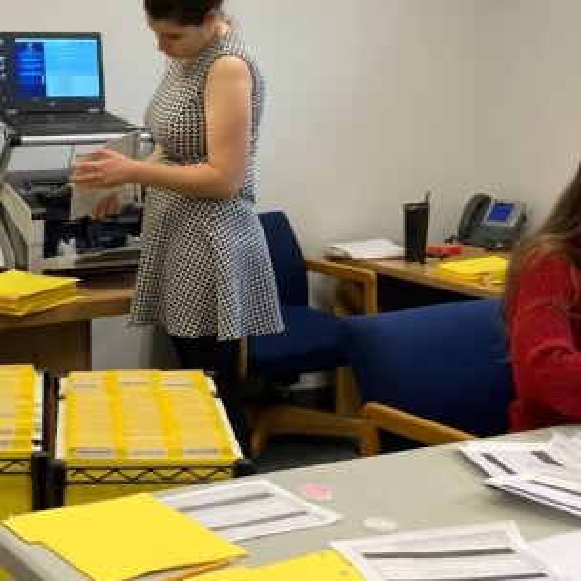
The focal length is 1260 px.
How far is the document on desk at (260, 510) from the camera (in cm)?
176.1
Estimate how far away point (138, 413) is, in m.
2.139
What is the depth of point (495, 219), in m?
4.844
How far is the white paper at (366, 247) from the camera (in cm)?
465.2
